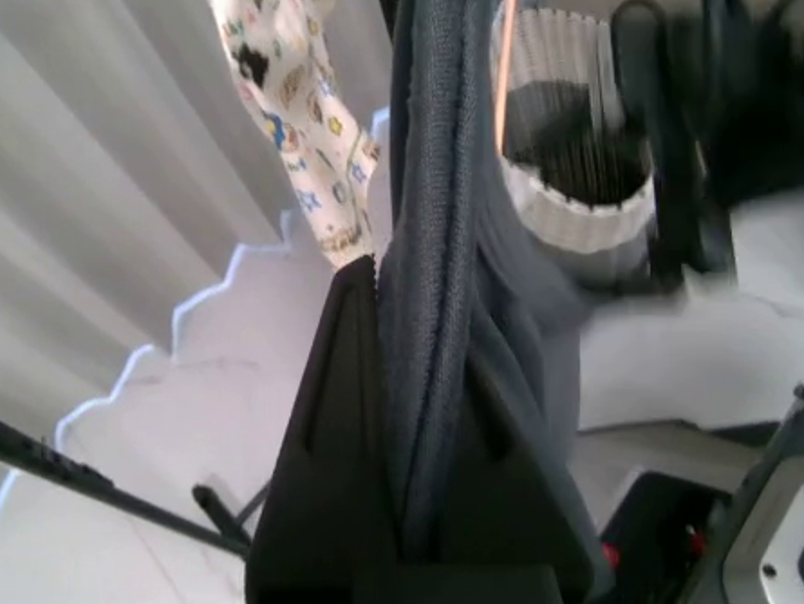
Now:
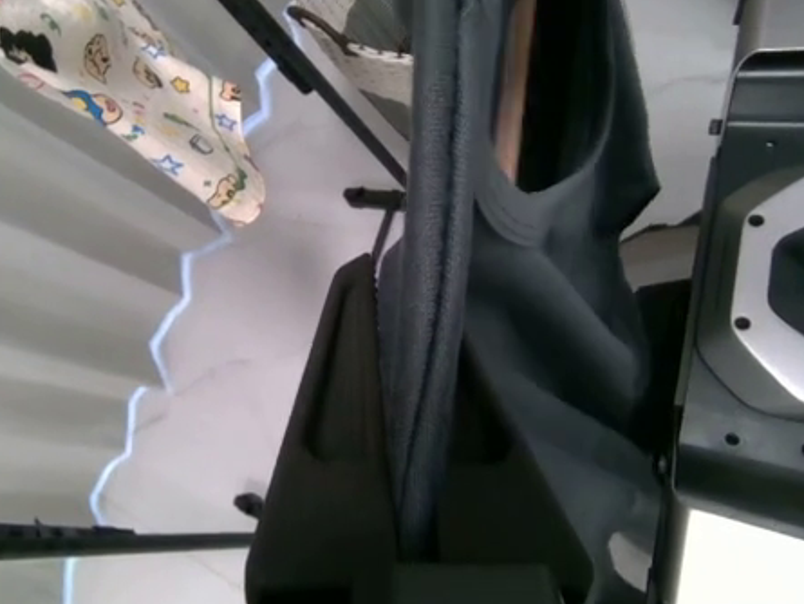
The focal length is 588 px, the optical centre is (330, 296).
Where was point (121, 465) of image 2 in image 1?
[99, 407]
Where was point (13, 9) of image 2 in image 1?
[258, 31]
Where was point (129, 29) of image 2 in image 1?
[314, 61]
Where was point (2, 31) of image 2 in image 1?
[243, 46]
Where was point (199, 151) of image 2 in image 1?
[337, 198]
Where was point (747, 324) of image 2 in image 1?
[773, 573]
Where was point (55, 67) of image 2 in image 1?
[262, 87]
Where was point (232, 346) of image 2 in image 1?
[248, 346]
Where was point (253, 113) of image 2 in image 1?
hidden
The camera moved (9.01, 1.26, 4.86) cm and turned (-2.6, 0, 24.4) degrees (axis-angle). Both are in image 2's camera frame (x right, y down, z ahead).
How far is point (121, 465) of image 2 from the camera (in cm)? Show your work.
Same point in image 1: (99, 407)
Lens distortion: small
Without the rotation = (99, 407) rotated by (2.6, 0, -24.4) degrees = (162, 465)
Parallax in x = 162 - 121 = 41 px
Pixels from centre = 162 - 330 = -168 px
Depth = (focal length * move right - pixels from centre * move ahead) / parallax = (588 * 9.01 - (-168) * 4.86) / 41 = (5297.88 - (-816.48)) / 41 = 6114.36 / 41 = 149.1 cm
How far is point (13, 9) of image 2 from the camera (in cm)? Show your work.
Same point in image 1: (258, 31)
Lens distortion: small
Without the rotation = (258, 31) rotated by (2.6, 0, -24.4) degrees = (146, 54)
Parallax in x = 146 - 13 = 133 px
Pixels from centre = 146 - 330 = -184 px
Depth = (focal length * move right - pixels from centre * move ahead) / parallax = (588 * 9.01 - (-184) * 4.86) / 133 = (5297.88 - (-894.24)) / 133 = 6192.12 / 133 = 46.6 cm
